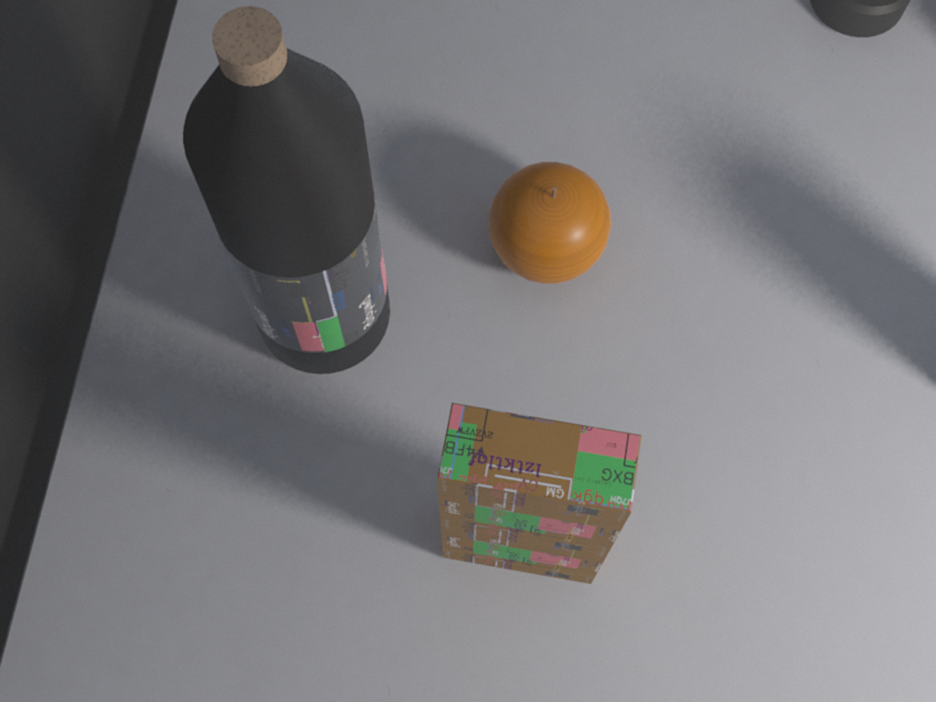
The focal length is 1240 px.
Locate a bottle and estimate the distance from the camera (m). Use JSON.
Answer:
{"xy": [291, 195], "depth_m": 0.582}

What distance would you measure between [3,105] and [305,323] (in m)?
0.21

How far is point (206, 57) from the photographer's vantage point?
88.8cm

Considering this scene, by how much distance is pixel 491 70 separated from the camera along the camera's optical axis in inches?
34.85

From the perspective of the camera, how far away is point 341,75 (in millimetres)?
883

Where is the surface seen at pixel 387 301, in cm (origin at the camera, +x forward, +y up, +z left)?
(79.2, 3.2, 5.2)

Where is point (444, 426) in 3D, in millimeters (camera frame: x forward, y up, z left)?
(792, -48, 15)

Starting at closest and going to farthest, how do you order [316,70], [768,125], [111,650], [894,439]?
1. [316,70]
2. [111,650]
3. [894,439]
4. [768,125]

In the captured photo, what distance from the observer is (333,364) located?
79.0 centimetres

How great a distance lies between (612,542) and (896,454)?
24.8cm

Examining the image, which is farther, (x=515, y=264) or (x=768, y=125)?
(x=768, y=125)

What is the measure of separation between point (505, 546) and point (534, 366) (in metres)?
0.15

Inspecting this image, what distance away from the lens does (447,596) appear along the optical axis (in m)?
0.76

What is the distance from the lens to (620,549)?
765 mm

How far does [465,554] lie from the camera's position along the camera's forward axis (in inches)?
29.10

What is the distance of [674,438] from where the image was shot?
31.11 inches

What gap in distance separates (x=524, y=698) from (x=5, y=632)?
33.9 cm
